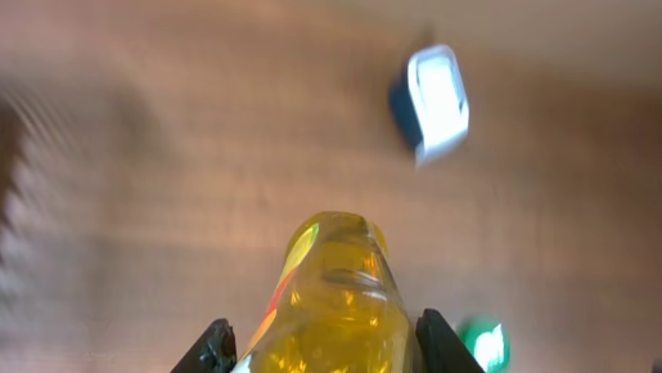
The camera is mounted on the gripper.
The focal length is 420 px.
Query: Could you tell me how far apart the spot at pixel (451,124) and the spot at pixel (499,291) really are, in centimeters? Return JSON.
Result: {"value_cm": 25.0}
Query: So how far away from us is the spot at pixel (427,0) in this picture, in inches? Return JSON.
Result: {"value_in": 24.9}
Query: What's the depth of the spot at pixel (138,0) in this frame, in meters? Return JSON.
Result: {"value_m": 0.551}
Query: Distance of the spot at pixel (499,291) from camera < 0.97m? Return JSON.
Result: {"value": true}
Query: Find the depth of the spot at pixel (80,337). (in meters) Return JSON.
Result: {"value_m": 0.416}
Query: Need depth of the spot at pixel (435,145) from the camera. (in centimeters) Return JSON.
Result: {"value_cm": 58.4}
